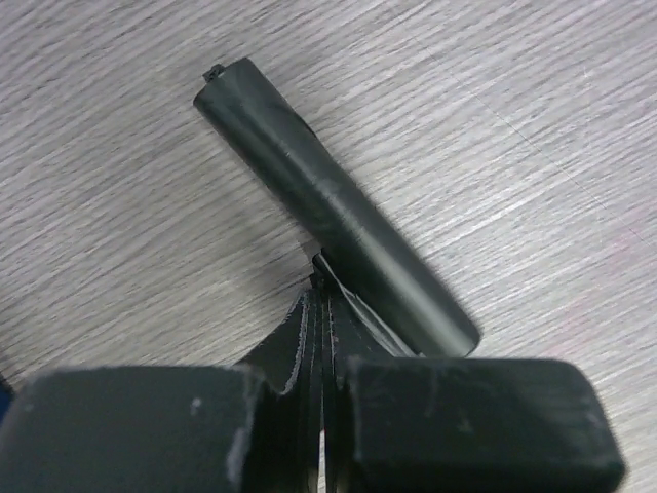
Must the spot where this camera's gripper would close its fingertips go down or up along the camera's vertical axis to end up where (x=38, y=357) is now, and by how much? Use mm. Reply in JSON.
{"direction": "down", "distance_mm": 24}

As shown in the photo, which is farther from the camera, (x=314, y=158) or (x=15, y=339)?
(x=15, y=339)

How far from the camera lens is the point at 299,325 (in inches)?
4.12

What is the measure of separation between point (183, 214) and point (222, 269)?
0.95 inches

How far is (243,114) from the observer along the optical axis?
118 millimetres

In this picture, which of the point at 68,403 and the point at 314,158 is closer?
the point at 68,403

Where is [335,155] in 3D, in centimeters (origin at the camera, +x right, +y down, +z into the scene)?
(0.2, -3.2, 13.8)

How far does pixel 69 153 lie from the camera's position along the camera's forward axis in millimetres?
133

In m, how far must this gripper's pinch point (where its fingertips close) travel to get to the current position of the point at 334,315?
0.038

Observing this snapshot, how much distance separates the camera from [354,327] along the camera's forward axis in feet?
0.343

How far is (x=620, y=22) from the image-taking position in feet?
0.425

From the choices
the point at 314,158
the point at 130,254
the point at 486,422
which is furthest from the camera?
the point at 130,254

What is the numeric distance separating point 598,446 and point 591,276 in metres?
0.151

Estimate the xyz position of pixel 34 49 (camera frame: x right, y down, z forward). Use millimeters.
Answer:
(-91, -62, 124)

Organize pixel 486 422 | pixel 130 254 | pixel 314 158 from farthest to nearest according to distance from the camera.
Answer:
pixel 130 254
pixel 314 158
pixel 486 422

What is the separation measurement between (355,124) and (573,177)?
81mm

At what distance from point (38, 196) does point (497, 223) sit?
0.162 metres

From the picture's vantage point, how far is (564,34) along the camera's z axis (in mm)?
130

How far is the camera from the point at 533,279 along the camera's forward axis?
156 millimetres

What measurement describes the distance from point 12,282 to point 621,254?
229mm

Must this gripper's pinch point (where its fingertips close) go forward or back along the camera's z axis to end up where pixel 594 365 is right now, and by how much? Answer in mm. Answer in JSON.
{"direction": "forward", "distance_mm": 20}

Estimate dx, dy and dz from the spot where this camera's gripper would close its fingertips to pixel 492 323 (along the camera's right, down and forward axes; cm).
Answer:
(6.8, 1.1, 1.1)

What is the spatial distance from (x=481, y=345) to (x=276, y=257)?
0.297 feet

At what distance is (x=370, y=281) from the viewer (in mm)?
137

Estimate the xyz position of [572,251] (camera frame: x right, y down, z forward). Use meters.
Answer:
(0.093, 0.001, 0.153)

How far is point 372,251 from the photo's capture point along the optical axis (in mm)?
133

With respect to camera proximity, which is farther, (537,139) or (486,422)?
(537,139)
